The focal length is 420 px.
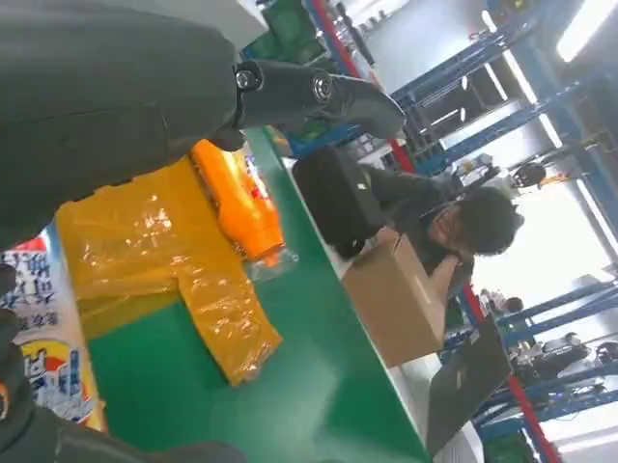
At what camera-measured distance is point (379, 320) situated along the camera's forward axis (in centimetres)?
81.6

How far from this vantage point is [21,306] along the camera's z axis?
0.193 meters

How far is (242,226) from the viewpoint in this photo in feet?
1.575

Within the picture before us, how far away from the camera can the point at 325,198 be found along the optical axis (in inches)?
34.17

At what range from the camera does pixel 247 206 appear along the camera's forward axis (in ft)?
1.563

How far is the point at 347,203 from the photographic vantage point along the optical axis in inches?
33.84

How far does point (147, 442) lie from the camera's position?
297mm

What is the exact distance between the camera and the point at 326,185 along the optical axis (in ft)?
2.848

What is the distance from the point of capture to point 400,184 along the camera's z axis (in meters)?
1.379
